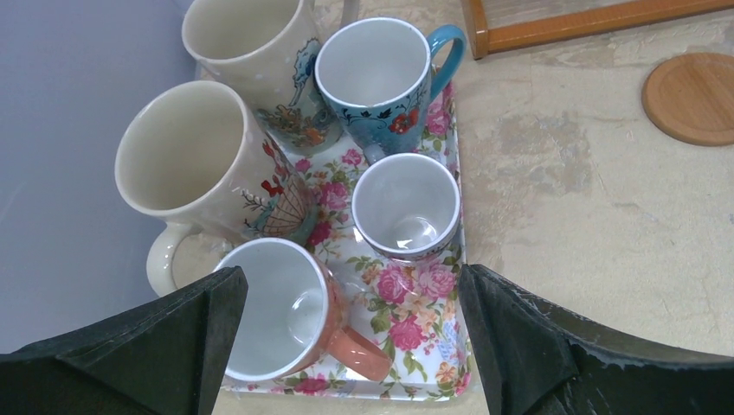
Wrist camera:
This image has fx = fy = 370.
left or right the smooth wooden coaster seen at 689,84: Right
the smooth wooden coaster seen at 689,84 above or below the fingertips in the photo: Above
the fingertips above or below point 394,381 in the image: Above
